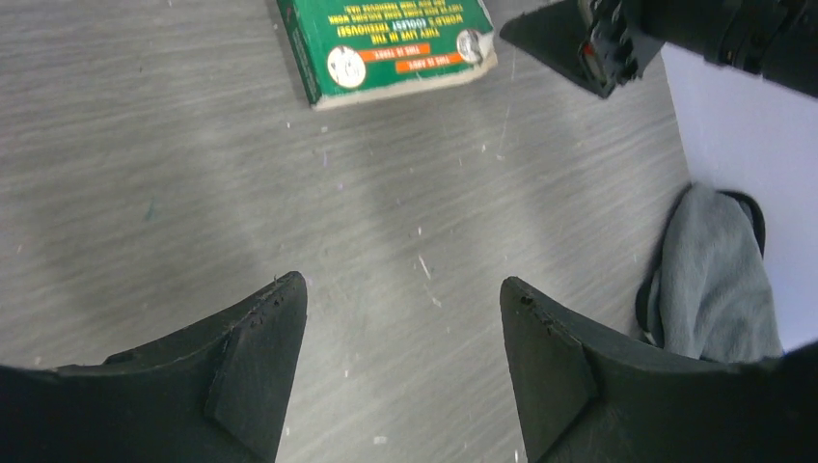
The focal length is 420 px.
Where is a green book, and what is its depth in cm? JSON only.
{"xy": [379, 50], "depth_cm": 24.7}
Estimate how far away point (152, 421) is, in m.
0.060
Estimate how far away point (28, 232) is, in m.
0.181
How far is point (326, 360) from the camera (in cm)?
24.8
